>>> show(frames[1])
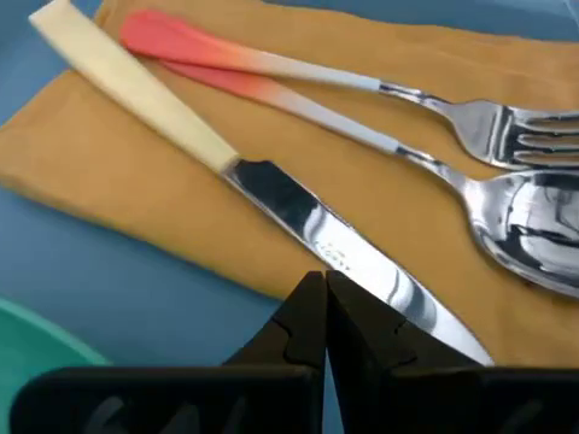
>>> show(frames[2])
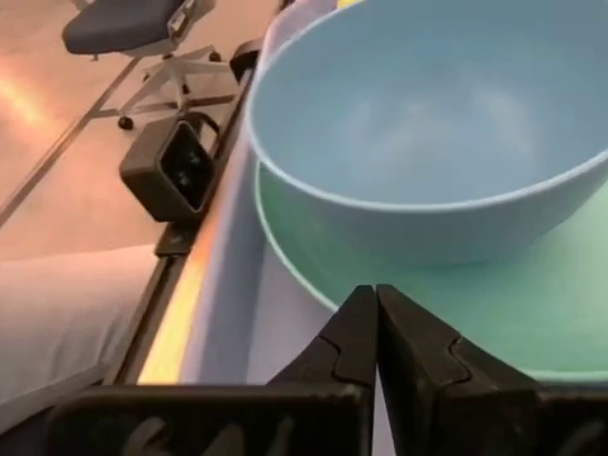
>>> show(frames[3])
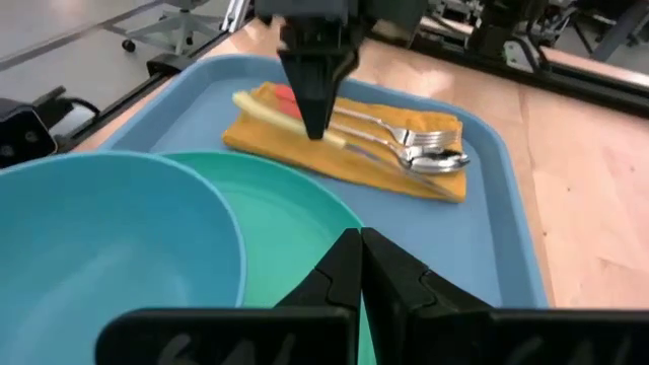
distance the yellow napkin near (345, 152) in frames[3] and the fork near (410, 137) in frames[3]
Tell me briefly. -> They're about 7.6 cm apart.
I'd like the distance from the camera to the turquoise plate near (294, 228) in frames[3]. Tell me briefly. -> I'd estimate 25.1 cm.
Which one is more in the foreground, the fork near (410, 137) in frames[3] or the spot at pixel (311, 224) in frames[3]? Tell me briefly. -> The spot at pixel (311, 224) in frames[3], I think.
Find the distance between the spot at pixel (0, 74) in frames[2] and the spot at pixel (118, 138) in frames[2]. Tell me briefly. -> Straight line: 174.7 cm.
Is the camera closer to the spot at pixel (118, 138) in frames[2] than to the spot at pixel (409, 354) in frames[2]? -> No
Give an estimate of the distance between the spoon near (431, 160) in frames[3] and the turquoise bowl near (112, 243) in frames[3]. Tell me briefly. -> roughly 26.8 cm
